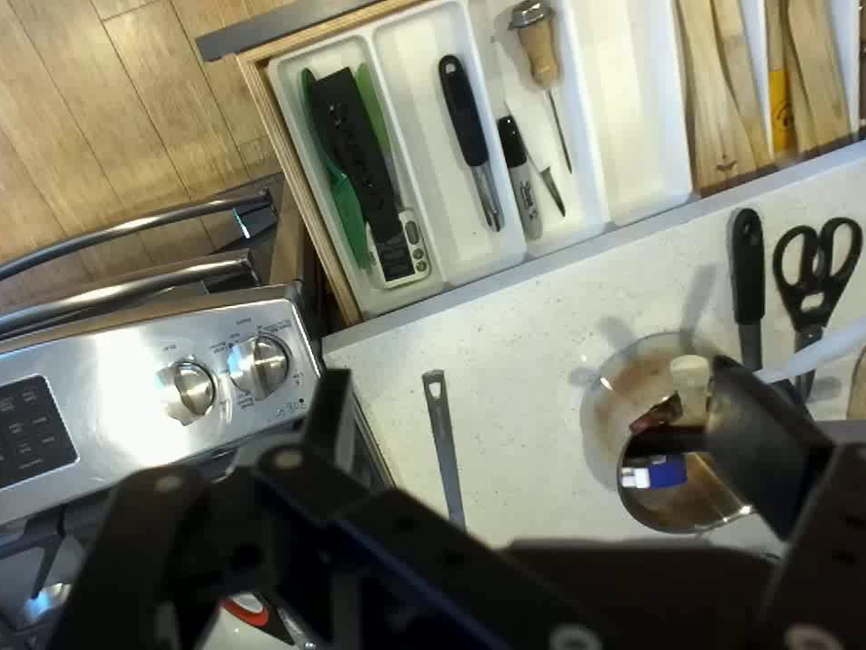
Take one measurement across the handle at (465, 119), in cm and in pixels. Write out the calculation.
Real span ≈ 11.2 cm
Opposite edges: (447, 55), (478, 165)
Span in the image = sqrt((478 - 447)^2 + (165 - 55)^2) = 114 px
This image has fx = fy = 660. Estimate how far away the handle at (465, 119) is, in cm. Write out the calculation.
Depth = focal length * real span / span in the image = 660 * 11.2 / 114 = 64.8 cm
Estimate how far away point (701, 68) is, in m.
0.67
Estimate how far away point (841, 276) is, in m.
0.64
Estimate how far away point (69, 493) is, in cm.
60.1
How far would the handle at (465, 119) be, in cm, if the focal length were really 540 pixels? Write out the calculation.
Depth = focal length * real span / span in the image = 540 * 11.2 / 114 = 53.1 cm
